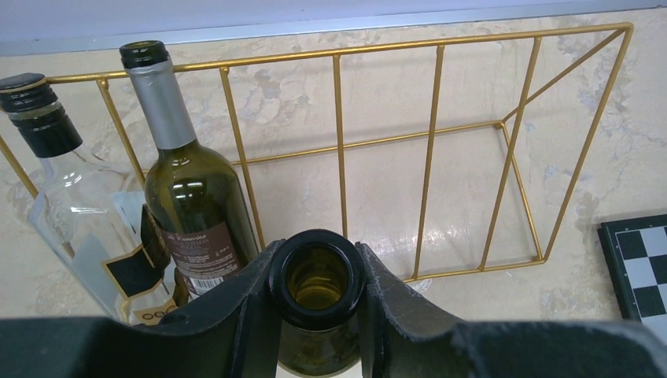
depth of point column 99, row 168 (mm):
253
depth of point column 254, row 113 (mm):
459
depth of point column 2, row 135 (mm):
426
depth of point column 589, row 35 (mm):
533
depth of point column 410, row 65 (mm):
495
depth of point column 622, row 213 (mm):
470
